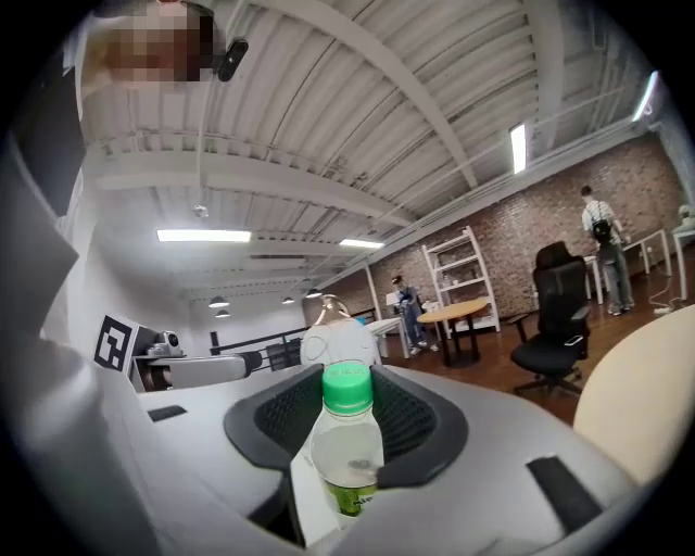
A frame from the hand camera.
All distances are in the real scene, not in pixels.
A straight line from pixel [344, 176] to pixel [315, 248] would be 2.05 m long.
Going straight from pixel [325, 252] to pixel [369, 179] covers 2.18 m.
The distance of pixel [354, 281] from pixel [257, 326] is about 3.88 m.
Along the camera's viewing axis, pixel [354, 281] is 5.82 m out.
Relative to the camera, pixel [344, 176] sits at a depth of 2.20 m.
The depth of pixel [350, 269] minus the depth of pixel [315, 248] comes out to 1.88 m.
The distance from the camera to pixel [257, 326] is 5.35 m.
